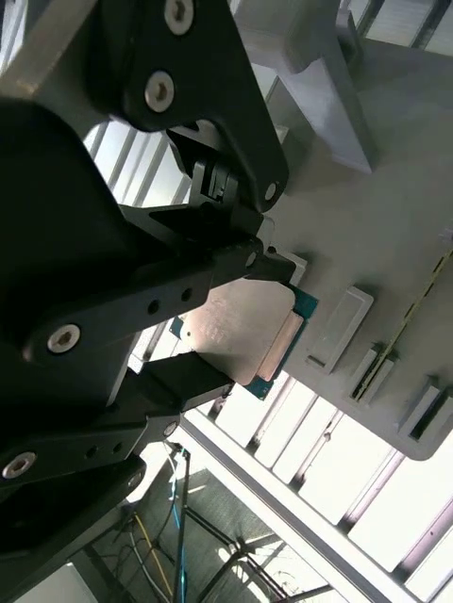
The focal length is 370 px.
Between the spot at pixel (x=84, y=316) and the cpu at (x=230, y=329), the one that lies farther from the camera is the cpu at (x=230, y=329).
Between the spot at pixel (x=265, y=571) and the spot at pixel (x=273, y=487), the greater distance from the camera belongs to the spot at pixel (x=265, y=571).
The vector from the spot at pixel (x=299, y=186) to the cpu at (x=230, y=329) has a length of 153 mm.
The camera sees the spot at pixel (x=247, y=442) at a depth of 283 mm.
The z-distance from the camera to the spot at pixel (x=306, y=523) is 259 mm.
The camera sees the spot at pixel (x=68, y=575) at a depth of 1112 mm.
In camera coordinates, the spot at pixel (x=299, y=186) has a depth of 257 mm.
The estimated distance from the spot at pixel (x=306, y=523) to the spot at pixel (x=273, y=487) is 32 mm.
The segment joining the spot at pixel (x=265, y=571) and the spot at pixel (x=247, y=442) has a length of 1140 mm.
